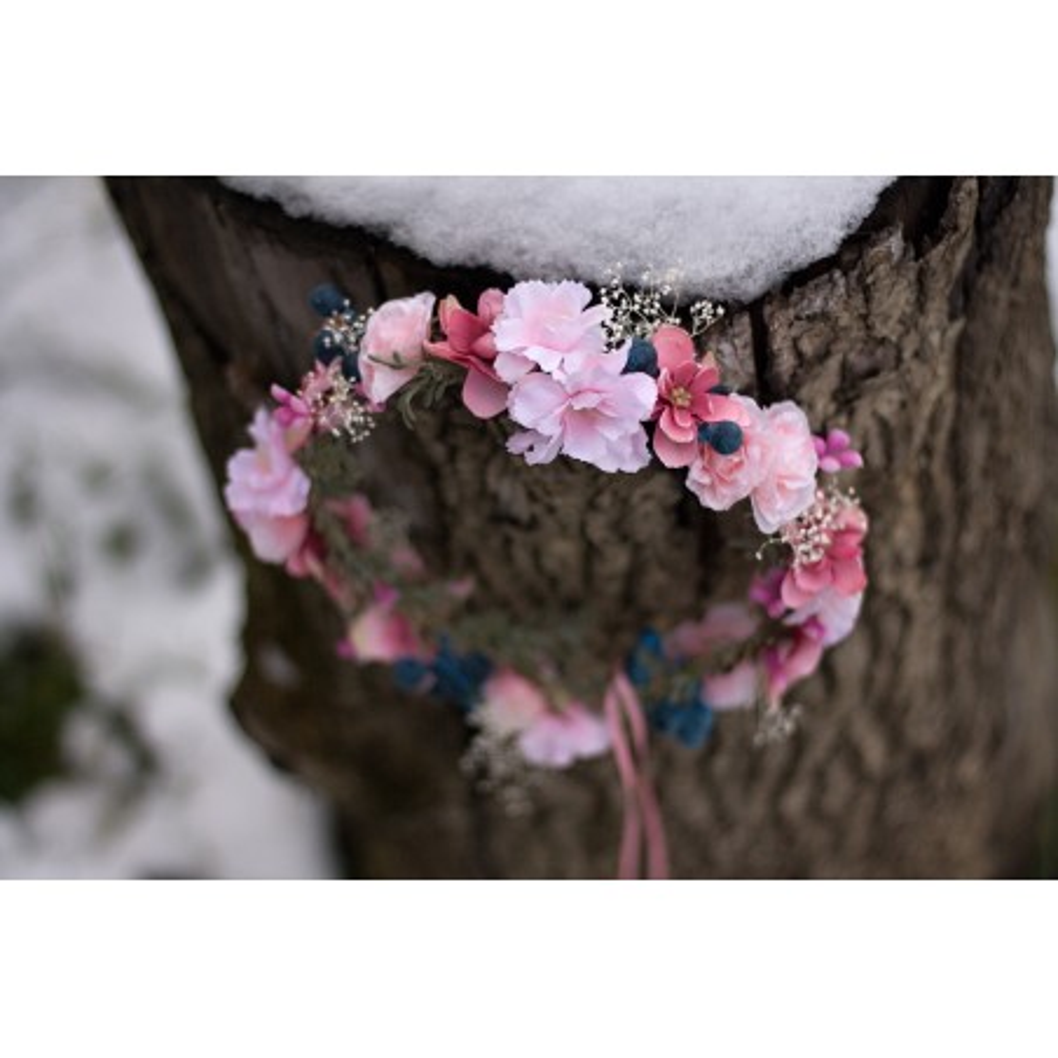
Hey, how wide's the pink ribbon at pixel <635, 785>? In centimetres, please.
1.1 centimetres.
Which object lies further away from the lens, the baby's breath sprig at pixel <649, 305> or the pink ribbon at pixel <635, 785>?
The pink ribbon.
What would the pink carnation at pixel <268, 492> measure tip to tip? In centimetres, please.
5.1 centimetres.
